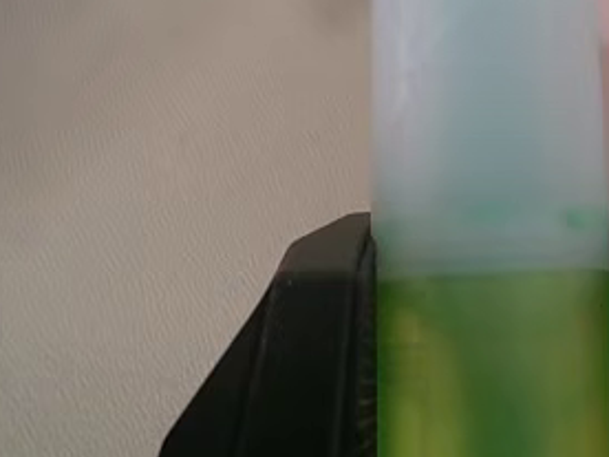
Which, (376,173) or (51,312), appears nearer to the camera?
(376,173)

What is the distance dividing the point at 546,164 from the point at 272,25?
9.4 cm

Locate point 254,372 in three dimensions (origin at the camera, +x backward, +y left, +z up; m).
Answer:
(-0.070, 0.004, -0.011)

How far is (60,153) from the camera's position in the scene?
16.5cm

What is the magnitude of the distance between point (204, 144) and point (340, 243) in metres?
0.079

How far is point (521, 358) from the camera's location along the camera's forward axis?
0.280 feet

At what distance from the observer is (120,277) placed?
0.154 m

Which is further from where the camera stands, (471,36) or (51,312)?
(51,312)

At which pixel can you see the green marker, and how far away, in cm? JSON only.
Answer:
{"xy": [482, 168], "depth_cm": 9.0}

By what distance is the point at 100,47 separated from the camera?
0.570 ft

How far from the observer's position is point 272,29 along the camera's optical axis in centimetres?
17.0

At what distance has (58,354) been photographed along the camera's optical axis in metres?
0.150

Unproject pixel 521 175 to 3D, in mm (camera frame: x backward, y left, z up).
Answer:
(-89, -23, 5)

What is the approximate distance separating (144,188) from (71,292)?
0.022 metres

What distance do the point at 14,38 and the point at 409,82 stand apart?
10.8 cm

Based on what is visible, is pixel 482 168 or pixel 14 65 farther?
pixel 14 65

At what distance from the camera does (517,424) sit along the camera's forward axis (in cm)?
8.4

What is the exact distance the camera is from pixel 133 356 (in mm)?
148
